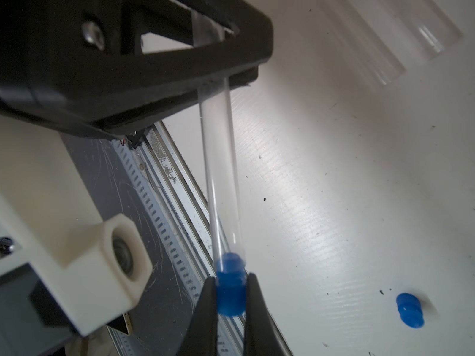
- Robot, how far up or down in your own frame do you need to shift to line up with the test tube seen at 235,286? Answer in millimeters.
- The test tube seen at 235,286 is 11 millimetres up.
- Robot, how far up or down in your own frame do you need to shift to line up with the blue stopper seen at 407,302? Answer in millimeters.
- The blue stopper seen at 407,302 is 69 millimetres down.
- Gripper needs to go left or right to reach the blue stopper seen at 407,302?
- Right.
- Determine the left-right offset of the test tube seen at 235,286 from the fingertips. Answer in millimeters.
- From here, 4 millimetres to the right.
